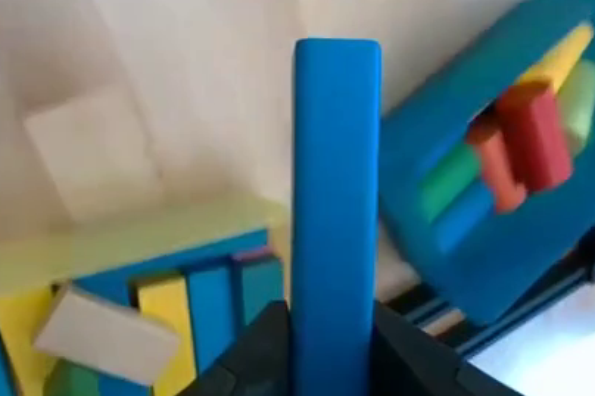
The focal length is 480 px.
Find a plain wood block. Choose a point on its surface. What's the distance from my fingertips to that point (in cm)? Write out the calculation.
Where the fingertips would meet: at (328, 326), depth ≈ 10.9 cm
Plain wood block: at (96, 333), depth ≈ 21.8 cm
Forward = object depth − fingertip depth = 21.8 − 10.9 = 10.9 cm
Right of the fingertips ≈ -9.5 cm
Down from the fingertips ≈ 2.2 cm
Distance = √(forward² + right² + down²) = √(10.9² + (-9.5)² + 2.2²) = 14.6 cm
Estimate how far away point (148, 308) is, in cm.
23.6
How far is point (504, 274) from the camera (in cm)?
29.2
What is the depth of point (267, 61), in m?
0.239
